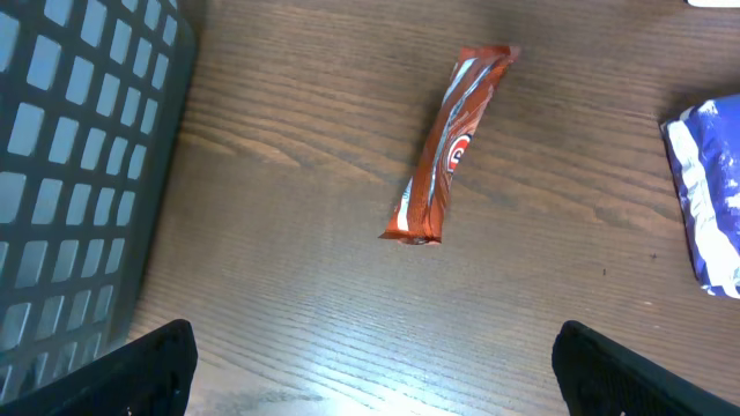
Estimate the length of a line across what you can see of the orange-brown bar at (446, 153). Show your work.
True size ≈ 17.0 cm
Edge pixels: (408, 243), (493, 47)
Size in the image = √((493 − 408)² + (243 − 47)²) = 214 px
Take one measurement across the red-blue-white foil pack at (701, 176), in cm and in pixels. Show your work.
True size ≈ 13.3 cm
Edge pixels: (701, 105), (701, 284)
Size in the image = 284 − 105 = 179 px
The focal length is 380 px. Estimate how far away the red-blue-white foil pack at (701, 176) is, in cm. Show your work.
Depth = focal length × true size ÷ size in the image = 380 × 13.3 ÷ 179 = 28.2 cm
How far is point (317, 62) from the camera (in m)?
0.335
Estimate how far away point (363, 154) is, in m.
0.323
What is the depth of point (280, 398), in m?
0.313
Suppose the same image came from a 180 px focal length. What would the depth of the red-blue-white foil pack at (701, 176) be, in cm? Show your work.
Depth = focal length × true size ÷ size in the image = 180 × 13.3 ÷ 179 = 13.4 cm
